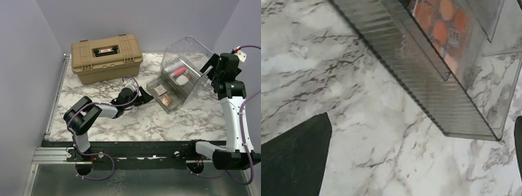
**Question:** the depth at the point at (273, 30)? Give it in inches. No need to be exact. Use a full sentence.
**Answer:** Relative to the camera, the point at (273, 30) sits at a depth of 8 inches.

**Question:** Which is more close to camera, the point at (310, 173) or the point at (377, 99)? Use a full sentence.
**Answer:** In the comparison between the point at (310, 173) and the point at (377, 99), the closer to the camera is the point at (310, 173).

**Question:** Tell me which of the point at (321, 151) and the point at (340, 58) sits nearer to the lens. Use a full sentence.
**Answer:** Between the point at (321, 151) and the point at (340, 58), the one that comes first in depth is the point at (321, 151).

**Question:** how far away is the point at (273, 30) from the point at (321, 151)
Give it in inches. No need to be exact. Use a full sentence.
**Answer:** As the crow flies, the point at (321, 151) to the point at (273, 30) is 3 inches.

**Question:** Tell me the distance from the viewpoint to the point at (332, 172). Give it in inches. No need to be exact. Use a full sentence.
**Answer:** The picture puts the point at (332, 172) at a depth of 9 inches.

